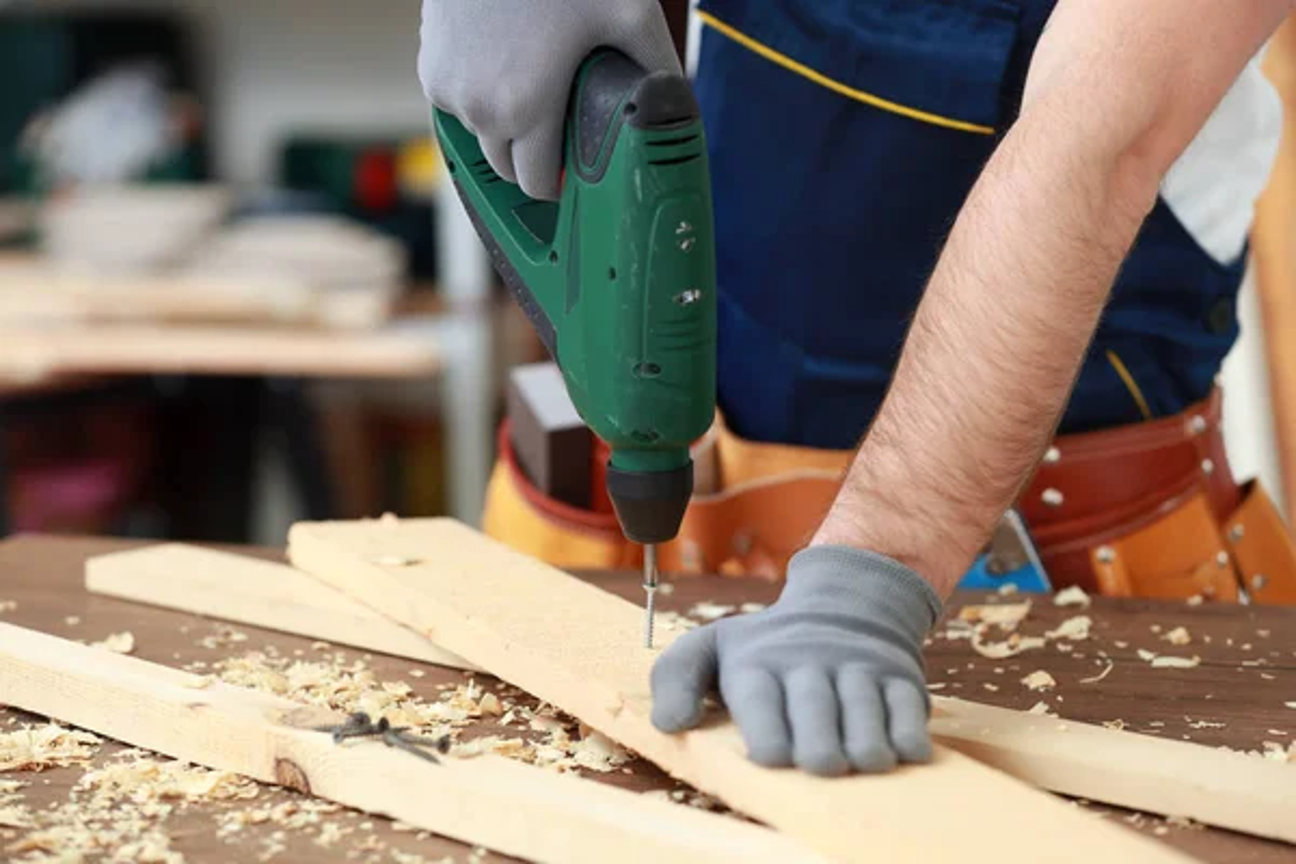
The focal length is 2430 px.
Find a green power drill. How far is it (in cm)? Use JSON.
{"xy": [616, 279], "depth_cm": 114.6}
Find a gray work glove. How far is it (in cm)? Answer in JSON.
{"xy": [815, 668], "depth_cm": 111.1}
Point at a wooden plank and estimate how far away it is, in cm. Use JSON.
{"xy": [255, 597], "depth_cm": 144.4}
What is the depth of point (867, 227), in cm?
150.4
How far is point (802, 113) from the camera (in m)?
1.50
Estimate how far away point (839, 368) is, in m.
1.53
